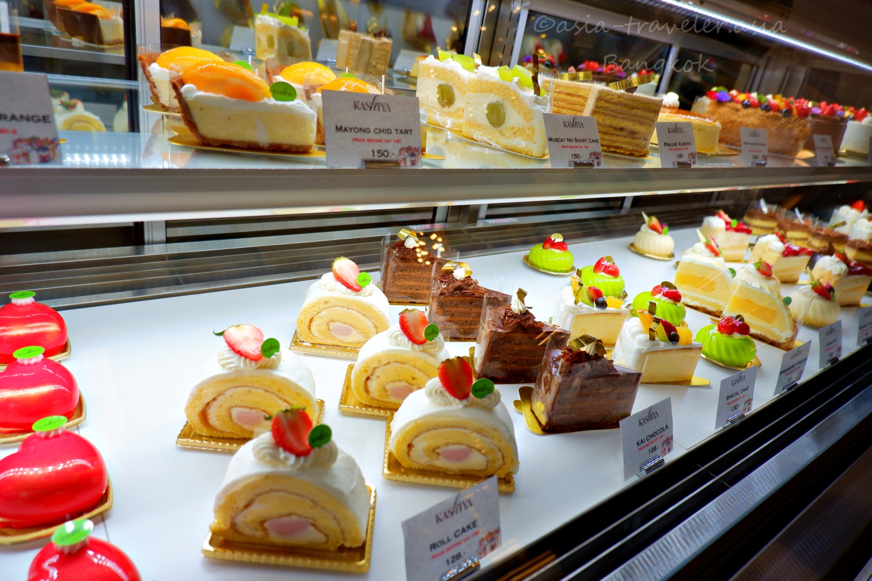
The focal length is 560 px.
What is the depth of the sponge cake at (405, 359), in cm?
51.4
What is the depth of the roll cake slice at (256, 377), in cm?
40.2
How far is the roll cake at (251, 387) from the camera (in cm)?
40.2
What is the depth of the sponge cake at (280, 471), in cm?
36.7
